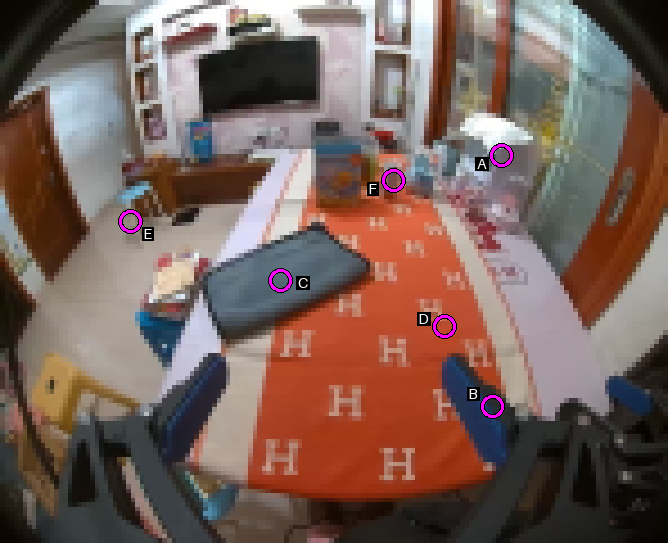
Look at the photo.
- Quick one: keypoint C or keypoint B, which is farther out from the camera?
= keypoint C
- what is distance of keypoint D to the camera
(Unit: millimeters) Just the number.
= 415
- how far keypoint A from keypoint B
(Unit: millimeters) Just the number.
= 823
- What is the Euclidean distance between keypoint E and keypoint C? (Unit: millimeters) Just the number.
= 2676
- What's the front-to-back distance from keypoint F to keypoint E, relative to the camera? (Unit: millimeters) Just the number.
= 1393
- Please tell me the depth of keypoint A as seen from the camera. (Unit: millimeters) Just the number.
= 591
